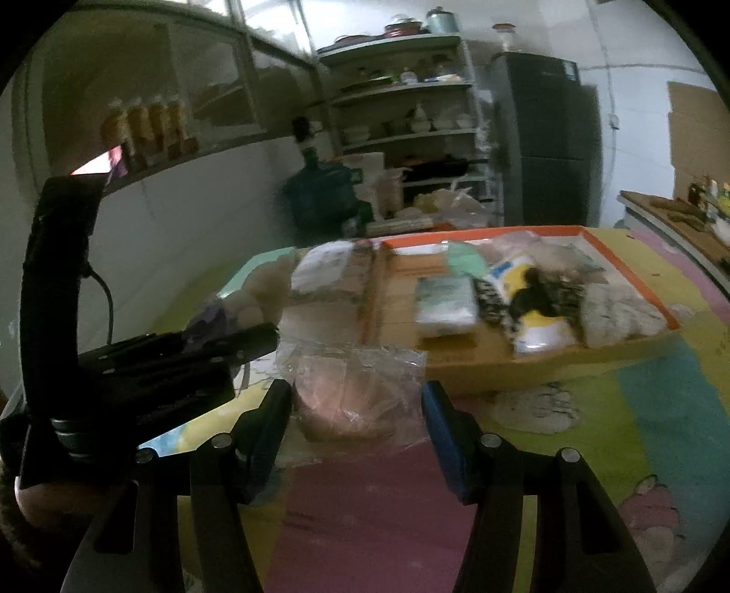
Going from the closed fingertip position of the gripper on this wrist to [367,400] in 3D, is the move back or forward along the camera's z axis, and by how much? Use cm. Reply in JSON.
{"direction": "back", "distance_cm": 2.7}

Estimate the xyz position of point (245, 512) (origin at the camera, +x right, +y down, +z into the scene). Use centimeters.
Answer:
(-7.7, 13.5, 14.3)

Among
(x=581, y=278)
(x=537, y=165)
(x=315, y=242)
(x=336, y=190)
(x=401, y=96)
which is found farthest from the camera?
(x=401, y=96)

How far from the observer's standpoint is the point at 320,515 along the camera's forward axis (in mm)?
138

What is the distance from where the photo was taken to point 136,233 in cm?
38.7

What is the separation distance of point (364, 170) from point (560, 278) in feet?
3.877

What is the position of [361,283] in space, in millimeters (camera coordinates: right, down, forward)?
(2, -25, 251)

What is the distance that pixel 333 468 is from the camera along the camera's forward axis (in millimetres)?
164

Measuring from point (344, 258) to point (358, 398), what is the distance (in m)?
0.196

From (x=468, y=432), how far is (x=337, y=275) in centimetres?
19.6

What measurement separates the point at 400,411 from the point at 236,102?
47.65 inches

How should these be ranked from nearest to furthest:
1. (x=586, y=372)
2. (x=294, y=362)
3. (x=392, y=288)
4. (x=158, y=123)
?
(x=294, y=362)
(x=586, y=372)
(x=392, y=288)
(x=158, y=123)

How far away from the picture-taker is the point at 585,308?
0.619 feet

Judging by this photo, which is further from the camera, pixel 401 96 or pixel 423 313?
pixel 401 96

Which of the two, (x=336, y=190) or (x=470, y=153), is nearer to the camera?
(x=336, y=190)

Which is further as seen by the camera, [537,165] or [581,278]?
[537,165]

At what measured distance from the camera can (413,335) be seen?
0.803ft

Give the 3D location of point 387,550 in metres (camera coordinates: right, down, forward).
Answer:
(0.015, 0.131, 0.112)

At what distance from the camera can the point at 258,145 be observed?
31.43 inches

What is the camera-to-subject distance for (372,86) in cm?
139.1

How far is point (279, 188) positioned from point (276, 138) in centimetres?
22.6

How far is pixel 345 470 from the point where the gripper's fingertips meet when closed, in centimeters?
7.4

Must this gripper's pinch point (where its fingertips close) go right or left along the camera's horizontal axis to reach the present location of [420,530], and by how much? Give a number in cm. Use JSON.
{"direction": "right", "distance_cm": 3.3}

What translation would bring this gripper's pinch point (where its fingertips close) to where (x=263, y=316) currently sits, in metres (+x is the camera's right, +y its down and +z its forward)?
(-0.062, -0.033, 0.041)

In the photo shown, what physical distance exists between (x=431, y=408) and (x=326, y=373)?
43mm

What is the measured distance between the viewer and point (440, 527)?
0.117 m

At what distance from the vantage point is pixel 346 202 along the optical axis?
968mm
